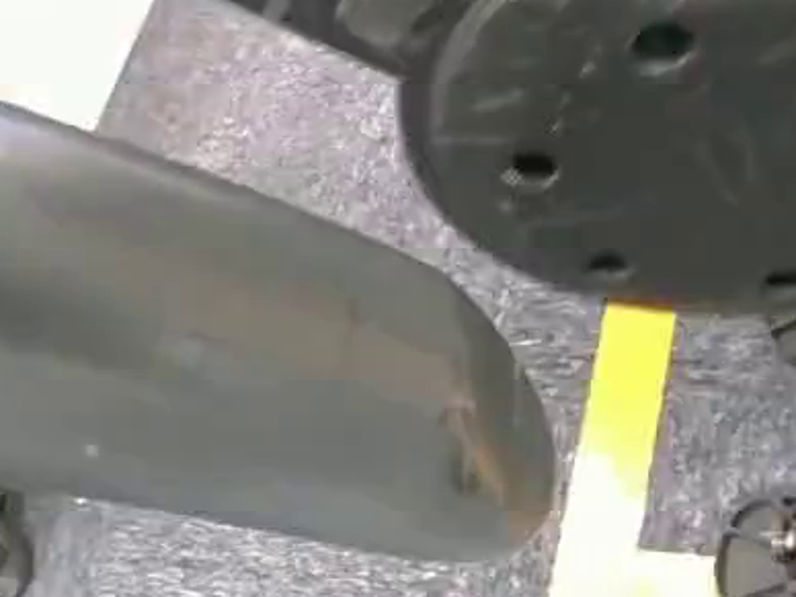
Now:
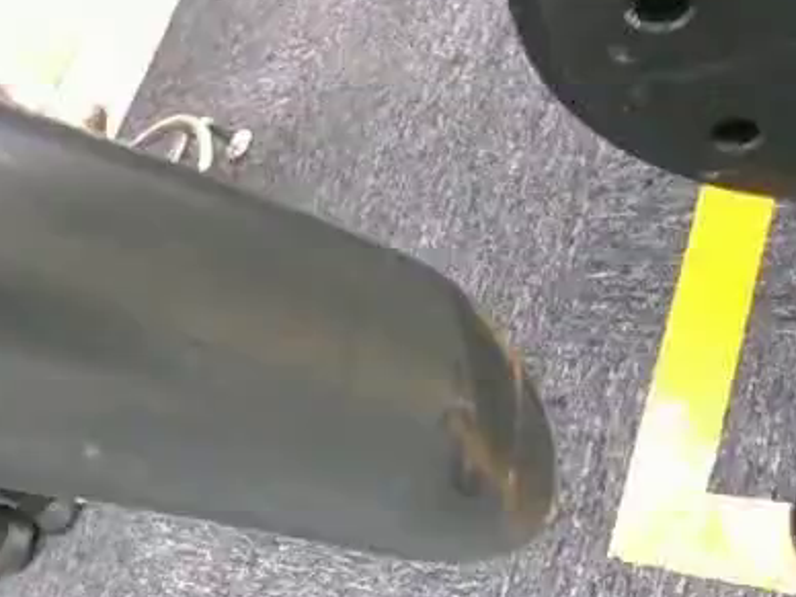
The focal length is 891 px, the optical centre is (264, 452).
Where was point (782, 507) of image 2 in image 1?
[706, 561]
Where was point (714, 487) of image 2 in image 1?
[644, 543]
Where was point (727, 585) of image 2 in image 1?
out of view
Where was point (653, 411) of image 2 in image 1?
[581, 472]
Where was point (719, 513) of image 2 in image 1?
[648, 569]
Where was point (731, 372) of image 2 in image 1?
[652, 433]
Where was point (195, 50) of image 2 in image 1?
[134, 129]
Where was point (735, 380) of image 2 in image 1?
[657, 441]
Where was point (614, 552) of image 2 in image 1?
out of view
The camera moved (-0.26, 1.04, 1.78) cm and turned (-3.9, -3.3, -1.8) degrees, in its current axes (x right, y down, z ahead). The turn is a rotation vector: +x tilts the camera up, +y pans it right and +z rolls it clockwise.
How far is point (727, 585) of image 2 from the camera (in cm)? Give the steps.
Same point in image 1: out of view, so can't triangulate
Estimated depth ~ 69.6 cm
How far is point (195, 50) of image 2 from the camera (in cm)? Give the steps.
Same point in image 1: (134, 129)
Lens distortion: small
With the camera's turn undone = (134, 129) rotated by (3.9, 3.3, 1.8) degrees = (195, 58)
Shift in y = 58 - 50 = 8 px, too small to triangulate
Estimated depth ~ 163.7 cm
